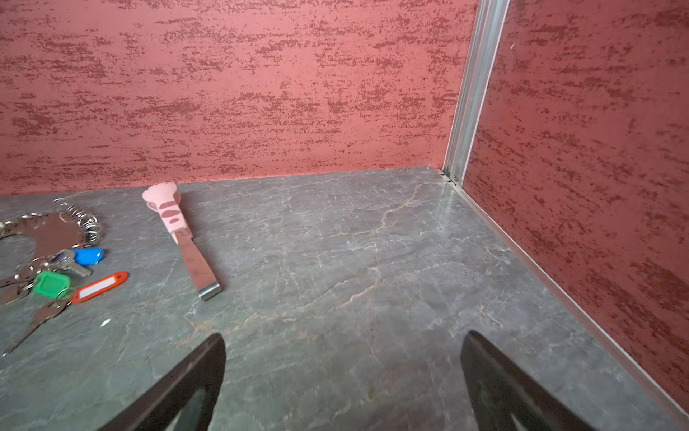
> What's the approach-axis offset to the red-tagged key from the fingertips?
5.9 in
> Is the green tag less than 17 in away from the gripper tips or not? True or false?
true
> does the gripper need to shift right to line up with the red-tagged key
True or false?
false
